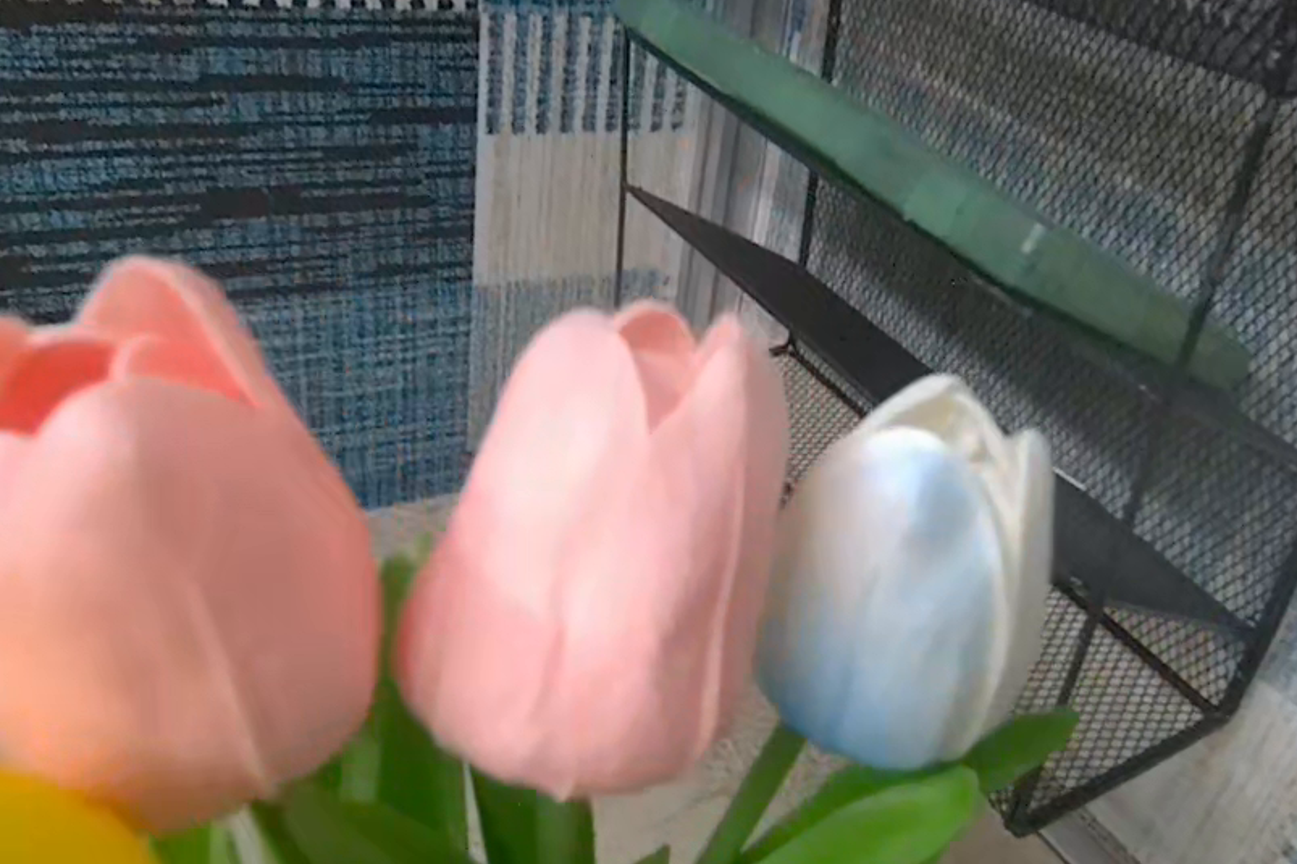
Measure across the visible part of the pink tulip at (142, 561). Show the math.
True size ~ 3.7 cm
Endpoints: (56, 328), (234, 806)
Apparent size = sqrt((234 - 56)**2 + (806 - 328)**2) = 510 px
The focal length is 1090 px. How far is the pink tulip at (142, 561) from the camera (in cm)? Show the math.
Distance = focal length * true size / apparent size = 1090 * 3.7 / 510 = 7.9 cm
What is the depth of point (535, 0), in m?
0.590
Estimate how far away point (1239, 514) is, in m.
0.428
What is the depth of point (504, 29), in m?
0.589
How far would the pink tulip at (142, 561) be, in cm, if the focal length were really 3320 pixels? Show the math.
Distance = focal length * true size / apparent size = 3320 * 3.7 / 510 = 24.1 cm
